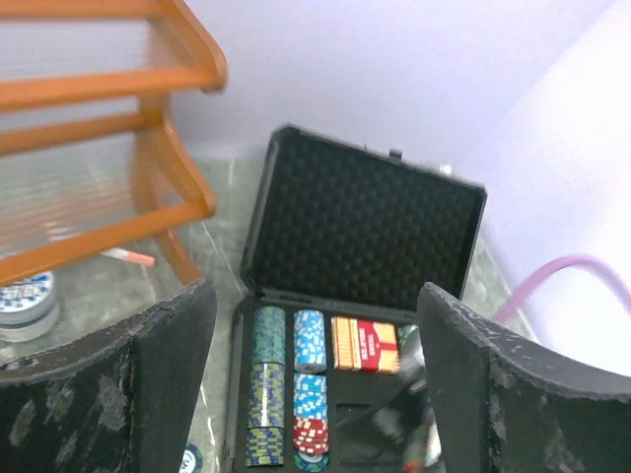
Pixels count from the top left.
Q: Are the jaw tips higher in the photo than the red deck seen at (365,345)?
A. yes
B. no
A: A
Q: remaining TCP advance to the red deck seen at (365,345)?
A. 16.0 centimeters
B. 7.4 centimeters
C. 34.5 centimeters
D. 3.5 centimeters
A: A
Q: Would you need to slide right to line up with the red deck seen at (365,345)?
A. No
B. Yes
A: B
